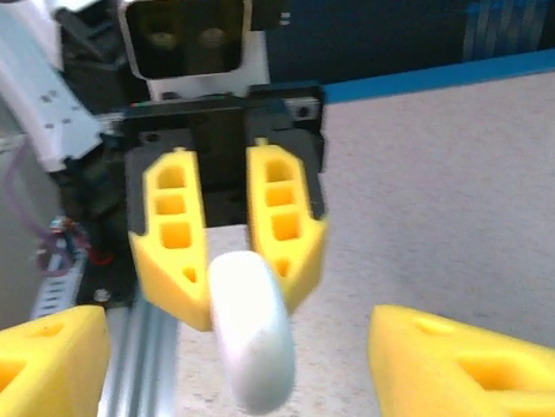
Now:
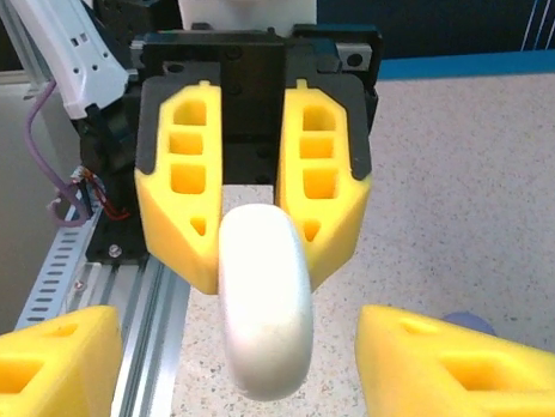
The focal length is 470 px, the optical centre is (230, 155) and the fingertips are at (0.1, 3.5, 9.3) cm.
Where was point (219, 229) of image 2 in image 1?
[207, 275]
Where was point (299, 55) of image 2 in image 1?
[256, 116]
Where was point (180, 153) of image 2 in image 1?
[166, 214]
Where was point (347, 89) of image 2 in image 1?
[299, 142]
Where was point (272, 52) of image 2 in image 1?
[232, 114]
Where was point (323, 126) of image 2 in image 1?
[283, 176]
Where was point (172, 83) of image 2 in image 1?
[152, 152]
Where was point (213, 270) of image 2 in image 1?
[207, 310]
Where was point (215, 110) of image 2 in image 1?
[192, 173]
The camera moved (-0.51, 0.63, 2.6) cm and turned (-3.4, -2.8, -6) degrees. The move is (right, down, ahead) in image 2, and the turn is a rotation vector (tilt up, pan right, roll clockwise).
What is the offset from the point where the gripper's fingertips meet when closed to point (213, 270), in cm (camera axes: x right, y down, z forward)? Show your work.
In image 1: (207, 310)
Lens distortion: small
With the camera's turn undone = (207, 310) rotated by (3.4, 2.8, 6) degrees = (216, 277)
Disparity in y = 277 − 270 = 7 px, too small to triangulate
Estimated depth ≈ 12.4 cm
Right of the camera = (x − centre x) × depth / focal length = (213 − 230) × 12.4 / 470 = -0.4 cm
Down from the camera = (y − centre y) × depth / focal length = (270 − 155) × 12.4 / 470 = 3.0 cm
Offset = (right, down, depth) − fingertips = (-0.4, 3.0, 12.4) − (0.1, 3.5, 9.3) = (-0.5, -0.5, 3.1) cm
Between the fingers? no
